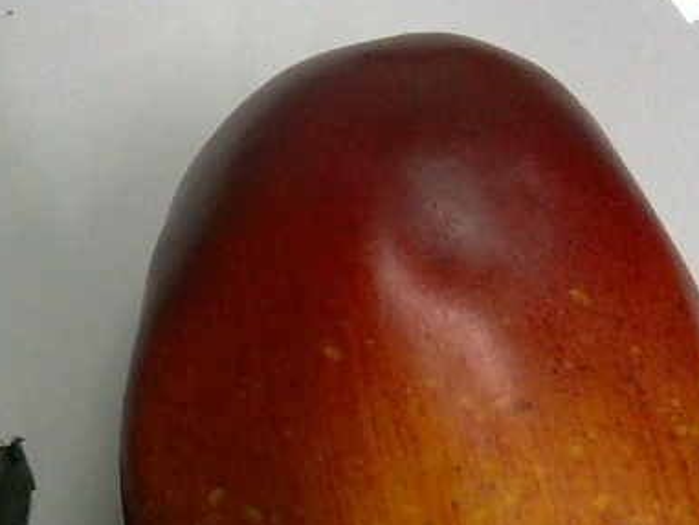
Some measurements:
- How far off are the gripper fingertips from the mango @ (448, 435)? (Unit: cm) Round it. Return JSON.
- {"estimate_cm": 4}
